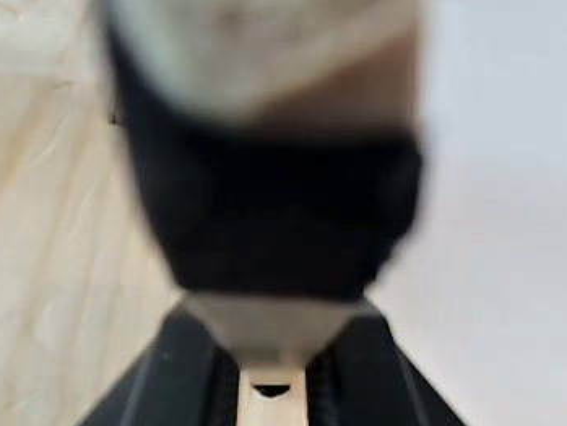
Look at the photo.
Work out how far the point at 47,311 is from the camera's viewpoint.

12.2 centimetres

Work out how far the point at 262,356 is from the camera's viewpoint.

7.1 centimetres

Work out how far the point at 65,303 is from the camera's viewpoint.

12.4 centimetres

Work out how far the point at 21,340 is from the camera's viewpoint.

11.8 centimetres

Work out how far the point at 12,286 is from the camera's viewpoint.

12.4 centimetres

